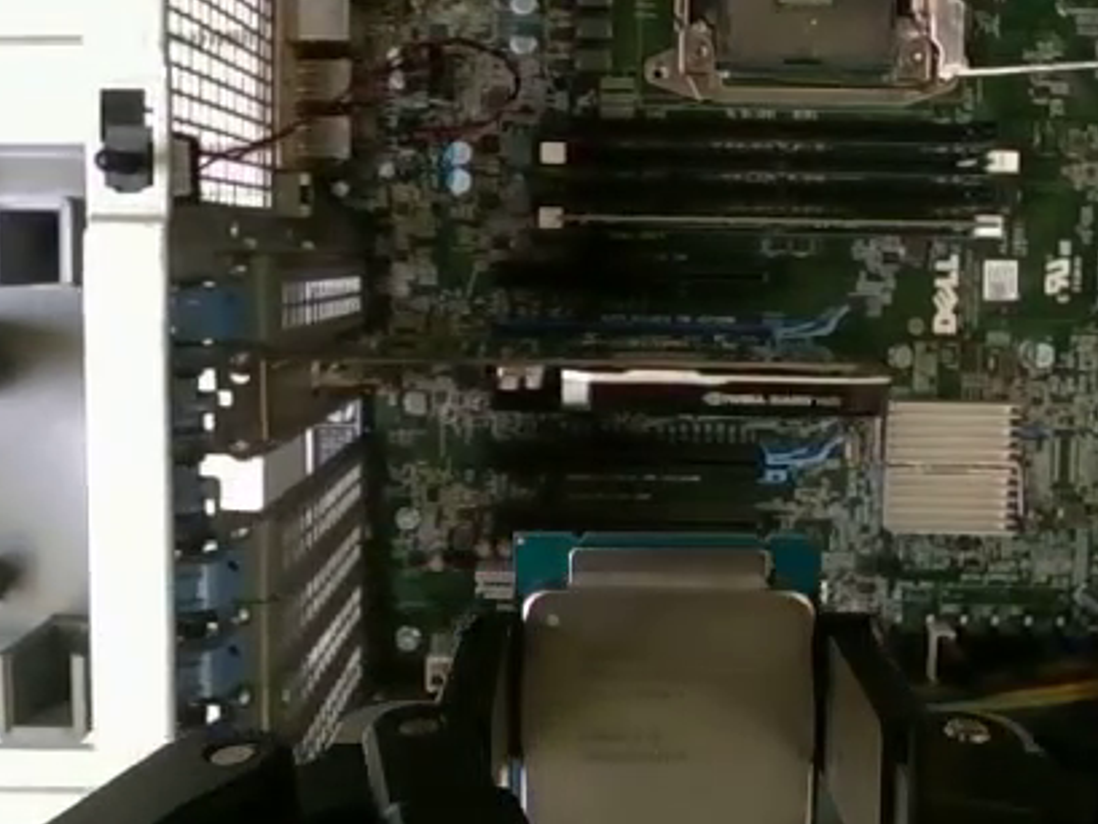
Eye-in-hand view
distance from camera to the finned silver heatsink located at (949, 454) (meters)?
Approx. 0.355 m

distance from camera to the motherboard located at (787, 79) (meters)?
Approx. 0.350 m

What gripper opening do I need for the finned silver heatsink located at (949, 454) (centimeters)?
Approx. 4.6 cm

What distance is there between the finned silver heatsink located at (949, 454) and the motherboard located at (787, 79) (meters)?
Approx. 0.136 m

